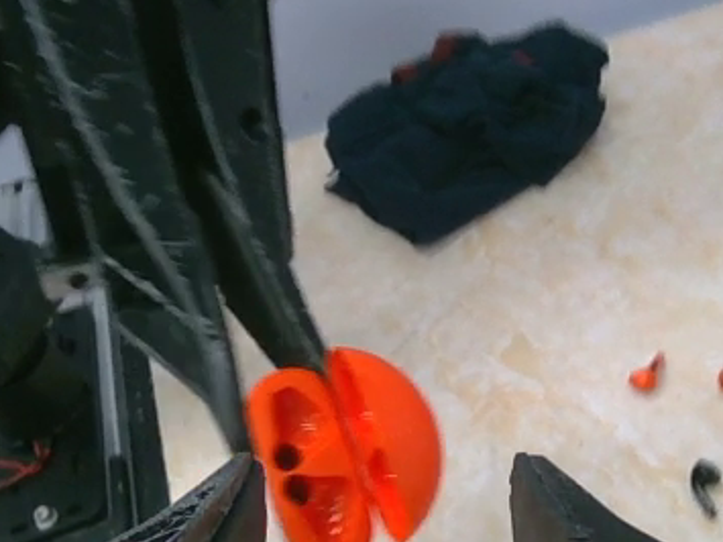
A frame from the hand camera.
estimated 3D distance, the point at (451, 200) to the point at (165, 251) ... 43.0 cm
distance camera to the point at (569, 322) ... 53.0 cm
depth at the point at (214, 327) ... 19.8 cm
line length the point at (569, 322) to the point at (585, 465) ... 11.3 cm
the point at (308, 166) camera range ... 71.7 cm
